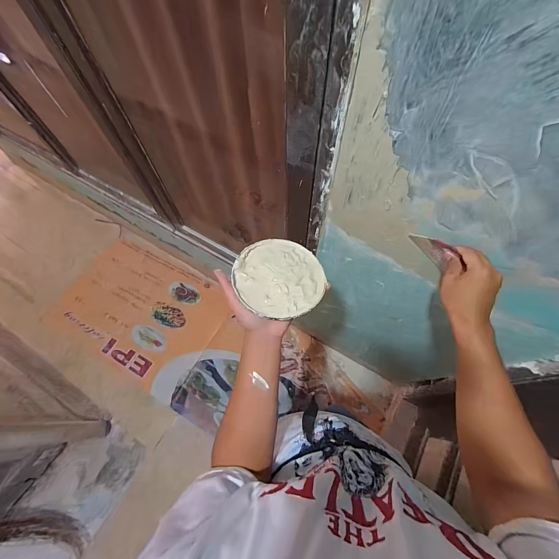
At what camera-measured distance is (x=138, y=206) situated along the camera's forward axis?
1.407 metres

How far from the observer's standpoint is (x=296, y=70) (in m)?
0.425

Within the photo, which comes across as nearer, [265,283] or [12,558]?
[265,283]

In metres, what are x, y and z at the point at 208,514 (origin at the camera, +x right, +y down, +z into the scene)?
(-0.076, 0.254, 0.295)

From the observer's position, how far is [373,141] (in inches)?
17.17

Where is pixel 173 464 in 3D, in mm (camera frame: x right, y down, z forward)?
(-488, 848, 1252)

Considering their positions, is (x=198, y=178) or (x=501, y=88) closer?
(x=501, y=88)

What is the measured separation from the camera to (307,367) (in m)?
1.420

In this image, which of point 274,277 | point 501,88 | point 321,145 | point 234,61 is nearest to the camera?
point 501,88

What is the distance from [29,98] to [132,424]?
160.5 cm

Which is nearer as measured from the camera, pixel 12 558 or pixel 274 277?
pixel 274 277

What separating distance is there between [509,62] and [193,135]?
1.064 m

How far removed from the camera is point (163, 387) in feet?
4.506

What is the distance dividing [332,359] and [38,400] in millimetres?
1449

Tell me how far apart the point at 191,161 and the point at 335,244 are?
0.850 meters

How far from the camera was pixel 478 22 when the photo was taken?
27.6 cm

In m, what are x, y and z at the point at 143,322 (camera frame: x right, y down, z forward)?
(-0.773, 0.244, 1.550)

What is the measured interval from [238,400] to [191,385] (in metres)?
1.087

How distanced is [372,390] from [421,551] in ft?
4.086

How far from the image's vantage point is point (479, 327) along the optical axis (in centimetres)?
41.3

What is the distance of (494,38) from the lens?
0.916 feet

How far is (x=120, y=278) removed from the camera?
1.622 meters

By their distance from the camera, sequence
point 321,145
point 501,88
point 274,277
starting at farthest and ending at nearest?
point 321,145, point 274,277, point 501,88
